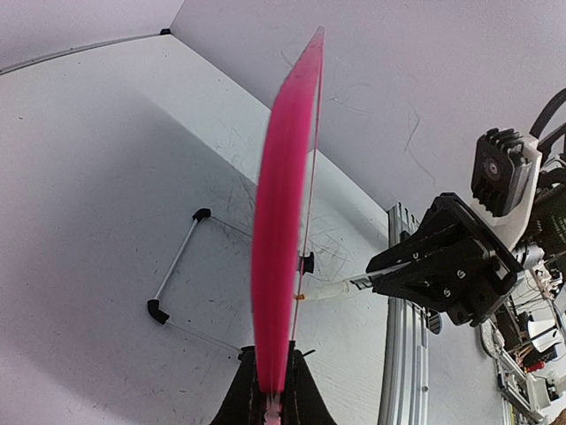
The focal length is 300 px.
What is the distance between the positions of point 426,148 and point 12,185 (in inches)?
29.99

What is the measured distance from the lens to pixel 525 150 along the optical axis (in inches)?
5.29

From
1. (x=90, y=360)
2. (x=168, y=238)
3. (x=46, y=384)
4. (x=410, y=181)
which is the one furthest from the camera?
(x=410, y=181)

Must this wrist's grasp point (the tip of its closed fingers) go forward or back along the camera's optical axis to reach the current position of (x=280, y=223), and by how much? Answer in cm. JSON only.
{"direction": "back", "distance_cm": 5.4}

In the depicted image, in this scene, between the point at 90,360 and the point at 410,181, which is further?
the point at 410,181

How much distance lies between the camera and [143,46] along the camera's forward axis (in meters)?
0.525

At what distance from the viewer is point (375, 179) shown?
724 mm

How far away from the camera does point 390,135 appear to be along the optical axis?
0.655m

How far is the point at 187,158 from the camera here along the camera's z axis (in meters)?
0.411

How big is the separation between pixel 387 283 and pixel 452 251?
5.0 cm

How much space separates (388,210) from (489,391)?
570mm

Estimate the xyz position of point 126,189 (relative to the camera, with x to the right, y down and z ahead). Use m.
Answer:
(-0.171, -0.021, 0.319)

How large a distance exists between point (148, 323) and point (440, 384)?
20.30 inches

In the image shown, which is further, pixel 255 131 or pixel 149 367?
pixel 255 131

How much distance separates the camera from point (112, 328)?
223 millimetres

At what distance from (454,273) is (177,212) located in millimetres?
295

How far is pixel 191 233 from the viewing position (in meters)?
0.341

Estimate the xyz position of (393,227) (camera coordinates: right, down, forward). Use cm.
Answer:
(28.0, 4.8, 68.1)

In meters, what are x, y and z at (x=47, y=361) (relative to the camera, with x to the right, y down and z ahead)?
(-0.181, 0.123, 0.169)

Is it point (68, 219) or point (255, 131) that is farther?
point (255, 131)

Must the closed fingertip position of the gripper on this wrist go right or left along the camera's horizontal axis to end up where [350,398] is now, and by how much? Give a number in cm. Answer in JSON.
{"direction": "right", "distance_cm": 9.6}

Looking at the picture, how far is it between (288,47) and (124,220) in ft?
1.735

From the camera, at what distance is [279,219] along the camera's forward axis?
40mm

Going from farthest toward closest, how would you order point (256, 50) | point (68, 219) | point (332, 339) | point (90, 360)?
point (256, 50) > point (332, 339) > point (68, 219) > point (90, 360)

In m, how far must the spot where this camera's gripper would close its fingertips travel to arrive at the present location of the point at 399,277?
0.121

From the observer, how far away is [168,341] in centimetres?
24.9

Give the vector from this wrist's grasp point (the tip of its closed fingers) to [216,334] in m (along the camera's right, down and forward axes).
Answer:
(-0.060, 0.077, 0.190)
